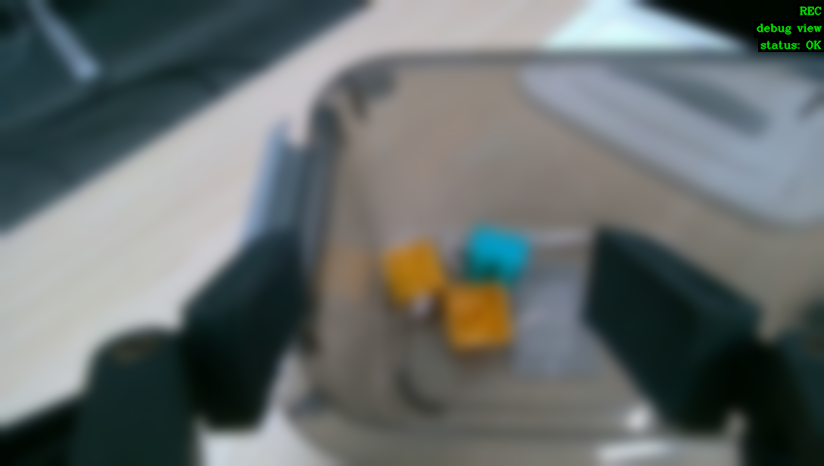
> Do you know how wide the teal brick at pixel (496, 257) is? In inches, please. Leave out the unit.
1.2
